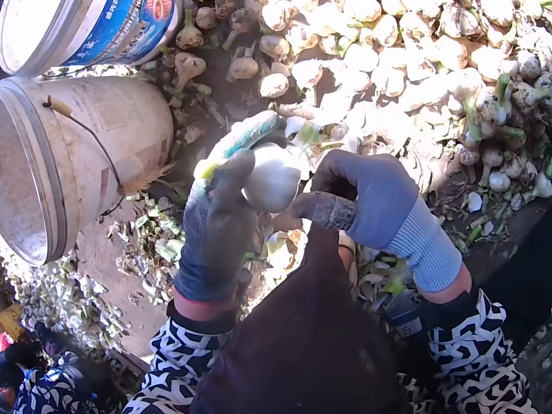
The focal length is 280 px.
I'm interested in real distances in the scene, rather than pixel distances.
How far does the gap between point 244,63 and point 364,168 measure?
336 mm

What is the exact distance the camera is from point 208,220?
8.30 inches

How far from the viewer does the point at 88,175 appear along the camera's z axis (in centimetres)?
32.7

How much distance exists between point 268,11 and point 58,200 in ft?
1.349

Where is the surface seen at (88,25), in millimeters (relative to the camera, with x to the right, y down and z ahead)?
(-265, -269, 260)

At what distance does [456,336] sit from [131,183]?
0.526 m

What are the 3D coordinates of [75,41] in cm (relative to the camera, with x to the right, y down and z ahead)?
(-28.5, -24.6, 26.4)

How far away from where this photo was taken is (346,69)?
1.438ft

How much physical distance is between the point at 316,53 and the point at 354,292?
48.2cm

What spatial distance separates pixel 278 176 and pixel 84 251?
89.8 cm

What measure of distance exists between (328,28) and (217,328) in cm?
45.3

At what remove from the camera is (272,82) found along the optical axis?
0.437 m

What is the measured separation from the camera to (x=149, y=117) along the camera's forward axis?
459 millimetres

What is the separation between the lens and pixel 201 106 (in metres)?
0.519

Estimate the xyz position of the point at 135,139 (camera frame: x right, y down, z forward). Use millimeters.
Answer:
(-245, -121, 425)

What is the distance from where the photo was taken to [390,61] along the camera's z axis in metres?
0.381

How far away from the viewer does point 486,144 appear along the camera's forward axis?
38.6cm

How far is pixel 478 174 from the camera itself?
440mm
